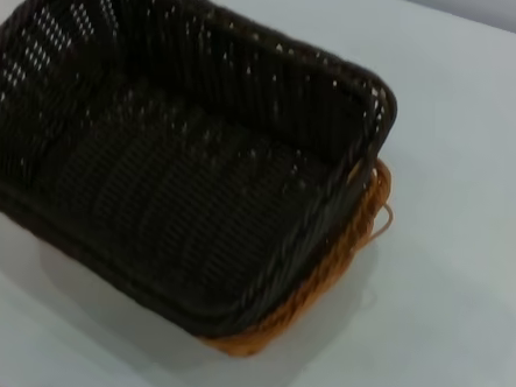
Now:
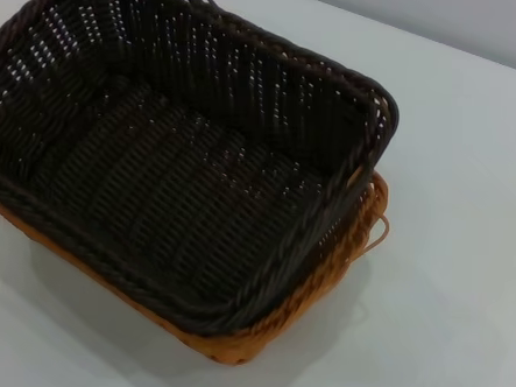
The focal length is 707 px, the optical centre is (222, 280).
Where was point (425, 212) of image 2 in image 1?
[428, 192]
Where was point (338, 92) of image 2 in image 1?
[335, 84]
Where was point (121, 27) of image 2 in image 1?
[115, 22]
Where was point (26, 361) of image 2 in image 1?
[41, 362]
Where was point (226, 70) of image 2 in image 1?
[222, 64]
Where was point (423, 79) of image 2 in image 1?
[422, 53]
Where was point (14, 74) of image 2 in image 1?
[10, 78]
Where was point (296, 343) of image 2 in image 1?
[304, 331]
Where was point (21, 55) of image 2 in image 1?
[16, 58]
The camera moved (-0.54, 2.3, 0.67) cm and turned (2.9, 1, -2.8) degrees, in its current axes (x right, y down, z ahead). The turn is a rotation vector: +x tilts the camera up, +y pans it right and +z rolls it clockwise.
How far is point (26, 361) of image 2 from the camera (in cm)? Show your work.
Match in image 1: (41, 362)
Lens distortion: small
With the camera's turn undone = (41, 362) rotated by (-2.9, -1, 2.8) degrees = (22, 390)
Parallax in y = 390 - 361 = 29 px
Pixels from centre = 390 - 280 = 110 px
Depth = (focal length * move down - pixels from centre * move ahead) / parallax = (707 * 2.3 - 110 * 0.67) / 29 = (1626.1 - 73.7) / 29 = 1552.4 / 29 = 53.5 cm
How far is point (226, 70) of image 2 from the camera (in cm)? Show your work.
Match in image 1: (222, 64)
Lens distortion: small
With the camera's turn undone = (222, 64) rotated by (-2.9, -1, 2.8) degrees = (219, 102)
Parallax in y = 102 - 70 = 32 px
Pixels from centre = 102 - 280 = -178 px
Depth = (focal length * move down - pixels from centre * move ahead) / parallax = (707 * 2.3 - (-178) * 0.67) / 32 = (1626.1 - (-119.26)) / 32 = 1745.36 / 32 = 54.5 cm
